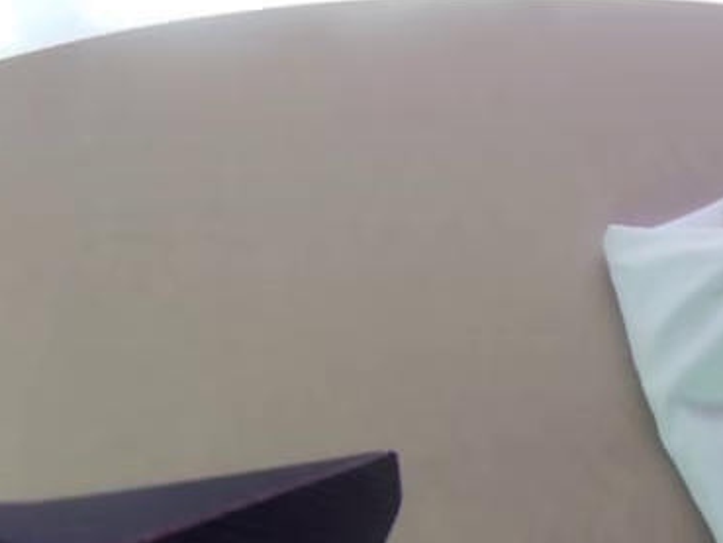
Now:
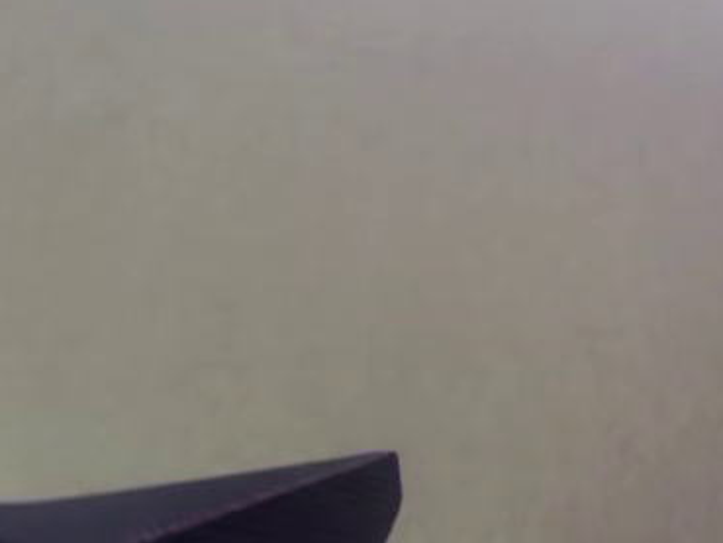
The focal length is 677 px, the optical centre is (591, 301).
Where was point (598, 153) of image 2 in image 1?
[416, 252]
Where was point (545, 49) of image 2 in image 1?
[344, 145]
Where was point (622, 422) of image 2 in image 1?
[489, 542]
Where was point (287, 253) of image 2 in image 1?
[124, 452]
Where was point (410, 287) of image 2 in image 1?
[246, 458]
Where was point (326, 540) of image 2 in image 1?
on the gripper
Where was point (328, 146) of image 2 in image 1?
[138, 325]
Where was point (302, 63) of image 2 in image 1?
[99, 237]
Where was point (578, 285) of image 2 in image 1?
[416, 409]
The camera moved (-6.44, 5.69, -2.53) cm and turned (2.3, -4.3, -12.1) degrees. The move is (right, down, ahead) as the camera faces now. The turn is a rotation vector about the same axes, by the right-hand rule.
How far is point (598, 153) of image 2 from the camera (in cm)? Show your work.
Match in image 1: (416, 252)
Lens distortion: small
With the camera's turn undone = (416, 252) rotated by (-2.3, 4.3, 12.1) degrees = (480, 250)
Disparity in x = 480 - 598 = -118 px
Pixels from centre = 480 - 591 = -111 px
Depth = (focal length * move right - pixels from centre * move ahead) / disparity = (677 * (-6.44) - (-111) * (-2.53)) / (-118) = (-4359.88 - 280.83) / (-118) = -4640.71 / (-118) = 39.3 cm
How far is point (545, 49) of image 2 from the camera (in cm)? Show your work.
Match in image 1: (344, 145)
Lens distortion: too large to triangulate
Depth by eye ≈ 39.8 cm
